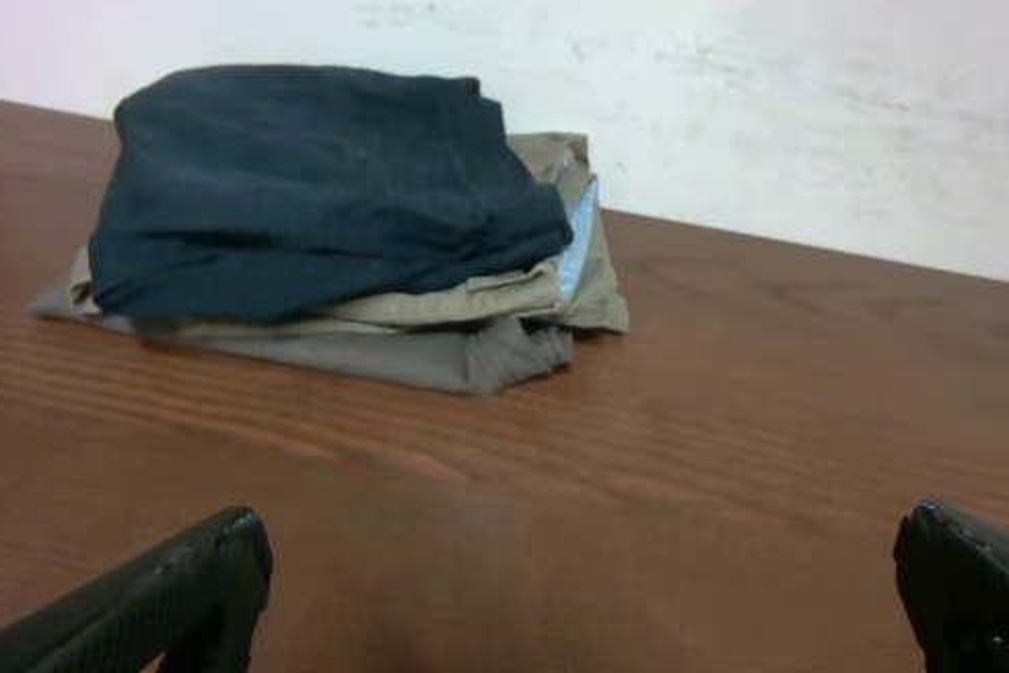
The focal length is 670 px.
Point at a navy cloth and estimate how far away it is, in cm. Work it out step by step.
Position in the image: (322, 186)
Endpoints: (108, 193), (557, 193)
Apparent size = 557 − 108 = 449 px
Real size ≈ 24.1 cm
Depth = focal length × real size / apparent size = 670 × 24.1 / 449 = 36.0 cm
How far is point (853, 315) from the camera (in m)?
0.530
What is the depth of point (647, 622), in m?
0.270
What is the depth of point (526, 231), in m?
0.398
